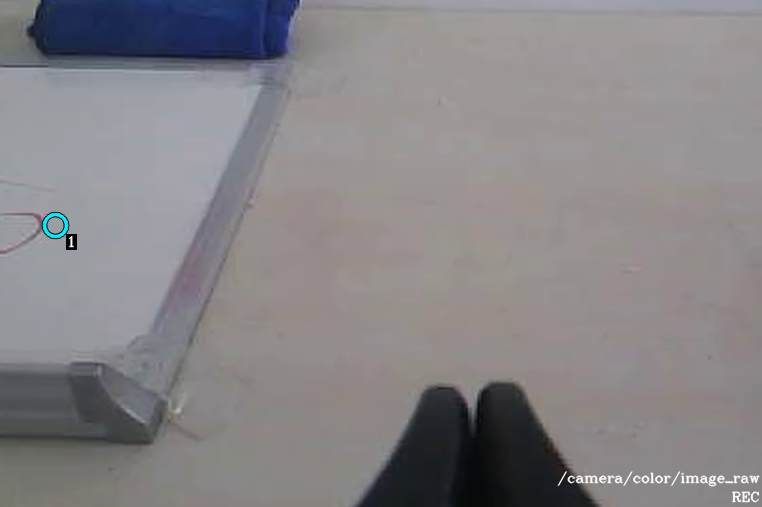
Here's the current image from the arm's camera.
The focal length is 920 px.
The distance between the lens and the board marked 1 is four hundred forty-one millimetres.
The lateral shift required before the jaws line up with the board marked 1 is one hundred ninety-eight millimetres to the left.
